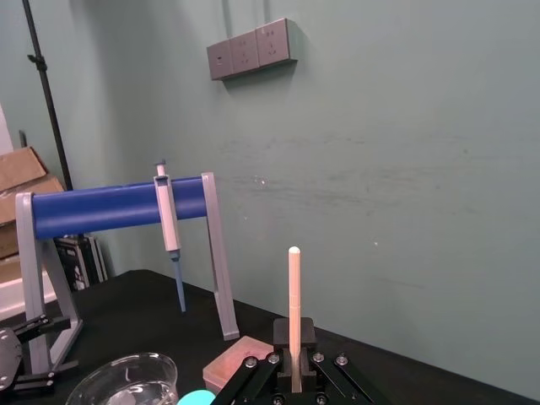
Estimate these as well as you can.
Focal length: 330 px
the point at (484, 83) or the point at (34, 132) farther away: point at (34, 132)
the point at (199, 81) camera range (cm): 98.7
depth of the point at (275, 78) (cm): 82.4
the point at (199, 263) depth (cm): 121.2
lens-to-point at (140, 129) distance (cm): 123.1
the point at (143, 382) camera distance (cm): 34.0
